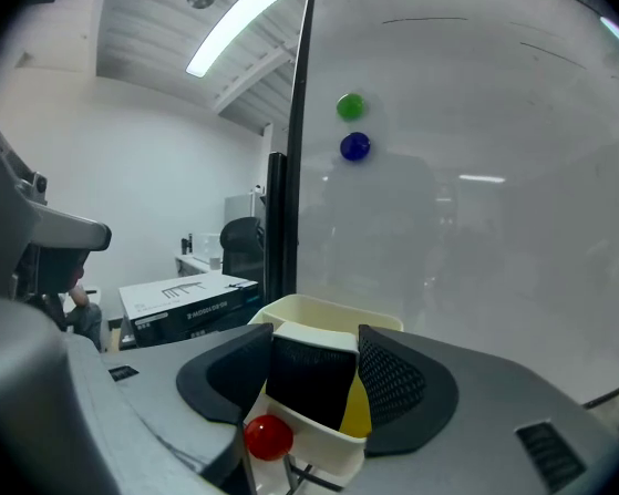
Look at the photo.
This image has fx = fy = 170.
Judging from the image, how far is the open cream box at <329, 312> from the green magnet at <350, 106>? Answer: 23.1 cm
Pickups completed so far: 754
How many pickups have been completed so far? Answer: So far, 754 pickups have been completed.
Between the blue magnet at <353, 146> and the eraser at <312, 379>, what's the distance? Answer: 19.7 cm
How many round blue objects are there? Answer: Just one
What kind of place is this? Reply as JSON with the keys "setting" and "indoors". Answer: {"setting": "office or workshop", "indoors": true}
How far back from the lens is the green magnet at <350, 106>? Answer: 14.5 cm
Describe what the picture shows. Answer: A gripper reaches toward a cream container by a whiteboard with round coloured pieces on it, while a large box and a black chair stand in the room behind.
